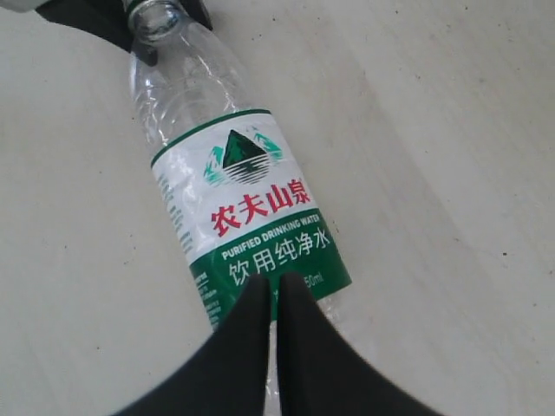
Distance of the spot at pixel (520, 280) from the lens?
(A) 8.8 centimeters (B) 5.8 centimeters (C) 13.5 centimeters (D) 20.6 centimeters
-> D
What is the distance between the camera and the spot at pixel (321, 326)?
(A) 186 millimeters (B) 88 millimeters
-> B
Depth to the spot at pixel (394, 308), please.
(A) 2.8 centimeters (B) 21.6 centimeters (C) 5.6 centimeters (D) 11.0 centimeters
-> B
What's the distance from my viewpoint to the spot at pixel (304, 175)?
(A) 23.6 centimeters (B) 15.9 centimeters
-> A
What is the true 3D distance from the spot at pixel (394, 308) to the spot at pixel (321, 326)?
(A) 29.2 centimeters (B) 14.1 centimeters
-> B
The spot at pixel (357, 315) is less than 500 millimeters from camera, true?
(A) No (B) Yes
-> B
